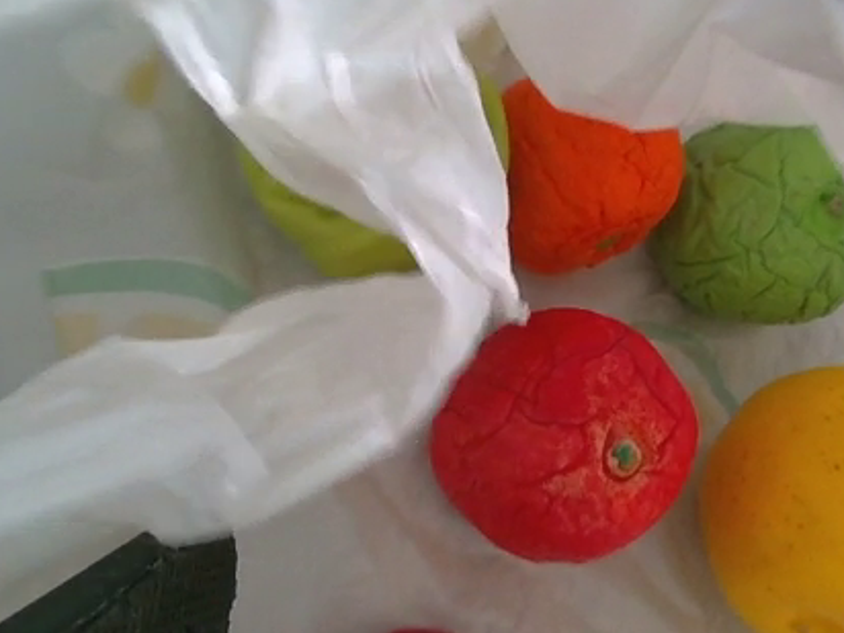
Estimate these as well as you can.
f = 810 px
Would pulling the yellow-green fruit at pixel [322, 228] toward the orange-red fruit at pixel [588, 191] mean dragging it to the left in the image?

no

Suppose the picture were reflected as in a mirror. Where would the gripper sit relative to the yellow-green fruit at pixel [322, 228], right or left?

left

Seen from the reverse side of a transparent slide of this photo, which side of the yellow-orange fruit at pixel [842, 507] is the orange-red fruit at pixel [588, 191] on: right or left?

right

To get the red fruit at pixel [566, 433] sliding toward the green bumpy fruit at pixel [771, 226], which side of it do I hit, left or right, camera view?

left

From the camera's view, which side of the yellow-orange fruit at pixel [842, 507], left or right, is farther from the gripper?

right

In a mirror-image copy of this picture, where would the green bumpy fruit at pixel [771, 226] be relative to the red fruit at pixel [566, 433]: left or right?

left

